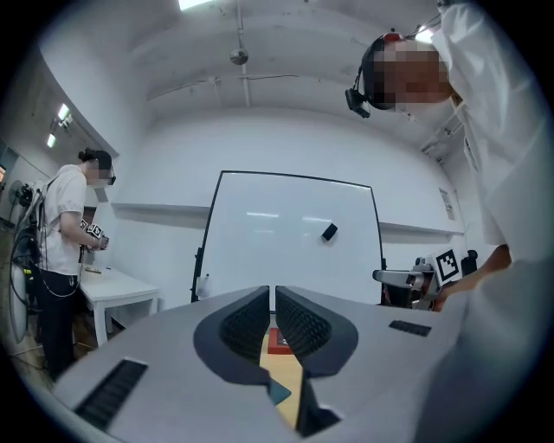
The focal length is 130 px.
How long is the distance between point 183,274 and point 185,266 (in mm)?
75

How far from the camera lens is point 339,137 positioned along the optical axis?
1353 millimetres

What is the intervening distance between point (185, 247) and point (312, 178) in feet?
4.035

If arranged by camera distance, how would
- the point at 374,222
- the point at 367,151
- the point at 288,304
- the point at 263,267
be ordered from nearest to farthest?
the point at 288,304
the point at 263,267
the point at 374,222
the point at 367,151

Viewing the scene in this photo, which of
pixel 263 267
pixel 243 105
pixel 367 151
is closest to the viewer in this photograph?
pixel 263 267

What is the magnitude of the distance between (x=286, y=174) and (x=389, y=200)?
3.690 feet

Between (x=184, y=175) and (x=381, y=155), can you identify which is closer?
(x=184, y=175)

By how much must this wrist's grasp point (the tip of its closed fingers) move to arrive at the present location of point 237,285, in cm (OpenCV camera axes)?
(-22.3, 30.6, 57.5)

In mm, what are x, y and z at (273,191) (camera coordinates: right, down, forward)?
(-11, -206, 874)

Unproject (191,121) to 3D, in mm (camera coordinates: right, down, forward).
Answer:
(-1211, -1455, 1423)

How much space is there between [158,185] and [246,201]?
1.085 m

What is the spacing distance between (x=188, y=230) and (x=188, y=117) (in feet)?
5.962

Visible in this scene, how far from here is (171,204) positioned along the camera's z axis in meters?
1.015

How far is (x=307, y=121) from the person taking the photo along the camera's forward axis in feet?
4.662

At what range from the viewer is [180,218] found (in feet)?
3.700

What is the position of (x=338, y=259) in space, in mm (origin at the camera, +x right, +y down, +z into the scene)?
(392, 231, 747)

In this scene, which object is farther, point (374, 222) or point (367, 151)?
point (367, 151)

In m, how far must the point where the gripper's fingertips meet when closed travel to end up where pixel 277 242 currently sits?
0.663

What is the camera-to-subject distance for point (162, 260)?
3.256 ft

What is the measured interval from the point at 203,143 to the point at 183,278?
1433mm

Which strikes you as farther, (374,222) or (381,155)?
(381,155)

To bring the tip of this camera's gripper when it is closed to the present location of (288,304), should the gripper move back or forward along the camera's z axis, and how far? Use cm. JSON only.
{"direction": "back", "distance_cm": 2.5}

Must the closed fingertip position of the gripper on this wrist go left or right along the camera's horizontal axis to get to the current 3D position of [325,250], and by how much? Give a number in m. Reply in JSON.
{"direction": "right", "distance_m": 0.294}

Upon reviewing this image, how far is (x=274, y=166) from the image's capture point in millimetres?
1161

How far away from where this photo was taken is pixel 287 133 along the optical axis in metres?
1.320

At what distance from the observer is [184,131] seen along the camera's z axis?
4.425 ft

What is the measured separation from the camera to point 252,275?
0.706 m
